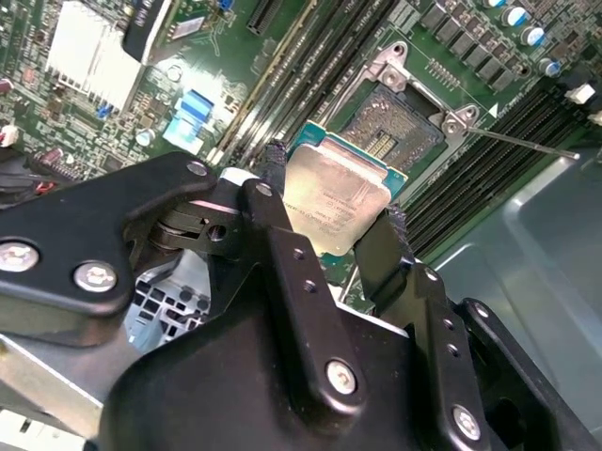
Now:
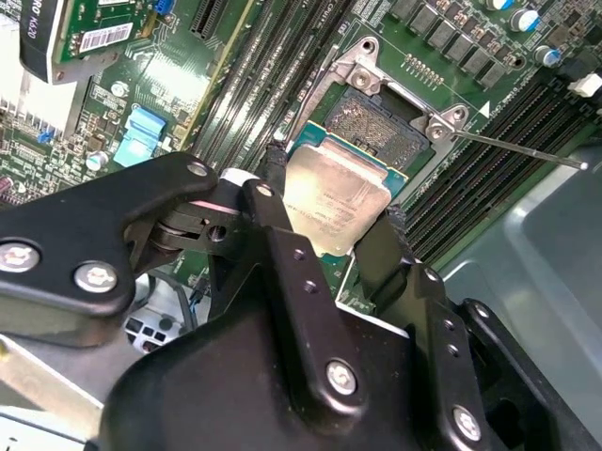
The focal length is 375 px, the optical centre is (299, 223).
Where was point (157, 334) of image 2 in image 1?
[178, 304]
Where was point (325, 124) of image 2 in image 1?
[355, 115]
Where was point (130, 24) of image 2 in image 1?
[202, 18]
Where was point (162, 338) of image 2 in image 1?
[182, 308]
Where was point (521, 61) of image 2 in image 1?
[527, 70]
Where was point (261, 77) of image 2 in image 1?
[303, 70]
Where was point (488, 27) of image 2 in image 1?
[501, 40]
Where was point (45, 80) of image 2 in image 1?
[139, 61]
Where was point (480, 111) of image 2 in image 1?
[489, 111]
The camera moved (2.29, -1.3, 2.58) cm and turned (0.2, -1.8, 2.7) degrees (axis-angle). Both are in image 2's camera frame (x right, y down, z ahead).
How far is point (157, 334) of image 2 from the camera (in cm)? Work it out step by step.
Match in image 1: (178, 304)
Lens distortion: small
With the camera's turn undone = (178, 304) rotated by (-0.2, 1.8, -2.7) degrees = (195, 310)
Shift in x = 195 - 157 = 38 px
Pixels from centre = 195 - 299 = -104 px
Depth = (focal length * move right - pixels from centre * move ahead) / shift = (375 * 2.29 - (-104) * 2.58) / 38 = (858.75 - (-268.32)) / 38 = 1127.07 / 38 = 29.7 cm
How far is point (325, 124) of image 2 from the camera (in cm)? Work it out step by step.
Match in image 1: (355, 115)
Lens distortion: small
With the camera's turn undone = (355, 115) rotated by (-0.2, 1.8, -2.7) degrees = (362, 113)
Shift in x = 362 - 325 = 37 px
Pixels from centre = 362 - 299 = 63 px
Depth = (focal length * move right - pixels from centre * move ahead) / shift = (375 * 2.29 - 63 * 2.58) / 37 = (858.75 - 162.54) / 37 = 696.21 / 37 = 18.8 cm
